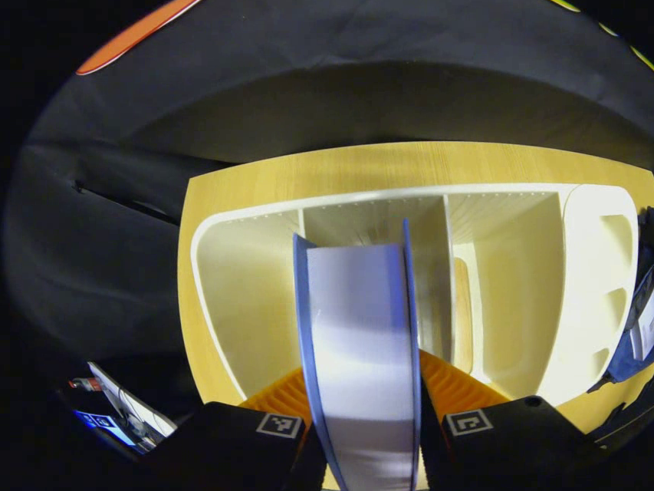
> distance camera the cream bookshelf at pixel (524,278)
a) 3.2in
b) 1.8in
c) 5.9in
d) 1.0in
c
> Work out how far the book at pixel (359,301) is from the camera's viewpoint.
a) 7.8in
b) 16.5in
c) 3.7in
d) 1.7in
c
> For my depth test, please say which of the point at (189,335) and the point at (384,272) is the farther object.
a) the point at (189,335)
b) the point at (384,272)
a
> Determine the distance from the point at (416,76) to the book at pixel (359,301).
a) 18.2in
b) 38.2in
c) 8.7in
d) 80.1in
c
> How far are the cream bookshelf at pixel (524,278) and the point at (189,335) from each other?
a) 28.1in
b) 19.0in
b
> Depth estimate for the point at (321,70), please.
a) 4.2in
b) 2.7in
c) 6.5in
c
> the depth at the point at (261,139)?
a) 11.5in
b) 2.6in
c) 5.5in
a
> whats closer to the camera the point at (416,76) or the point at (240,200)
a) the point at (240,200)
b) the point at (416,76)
b
